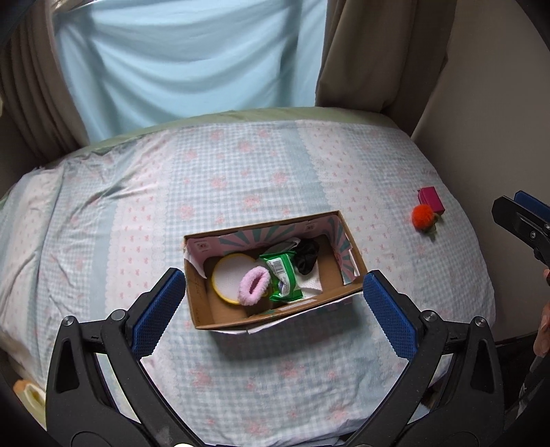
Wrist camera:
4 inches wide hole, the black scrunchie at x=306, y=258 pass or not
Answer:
Yes
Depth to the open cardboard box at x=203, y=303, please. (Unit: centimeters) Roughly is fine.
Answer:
Approximately 35 centimeters
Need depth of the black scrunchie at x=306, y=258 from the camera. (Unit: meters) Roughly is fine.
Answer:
Approximately 0.42 meters
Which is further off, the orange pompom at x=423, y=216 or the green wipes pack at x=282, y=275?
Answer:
The orange pompom
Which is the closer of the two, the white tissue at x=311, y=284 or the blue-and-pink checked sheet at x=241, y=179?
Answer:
The white tissue
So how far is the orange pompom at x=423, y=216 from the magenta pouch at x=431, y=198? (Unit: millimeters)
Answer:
Approximately 106 millimeters
